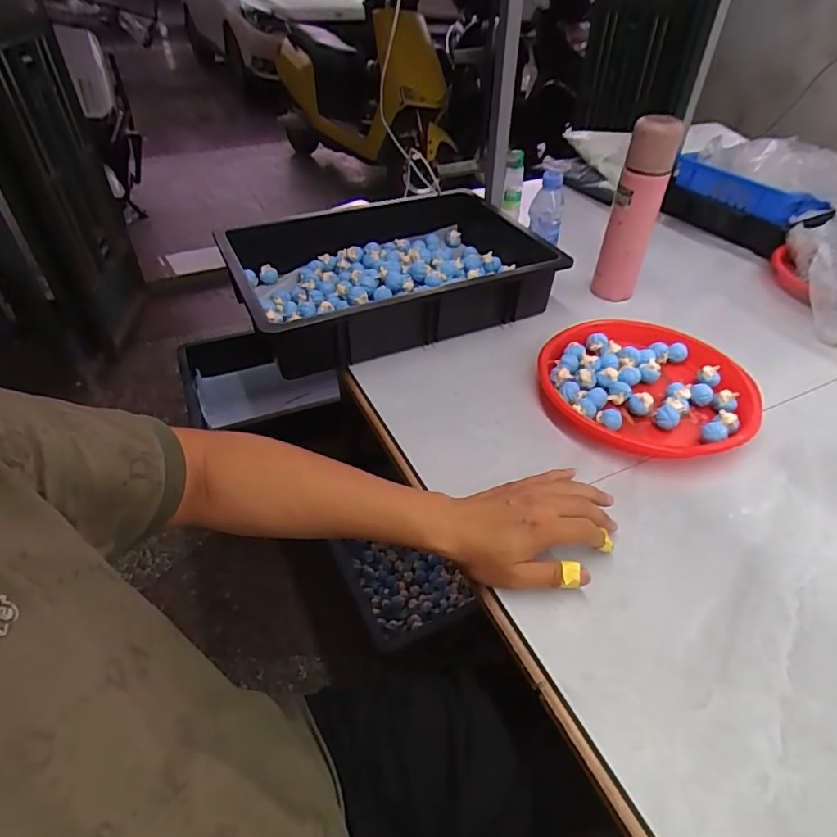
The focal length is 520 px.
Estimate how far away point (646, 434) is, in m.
0.639
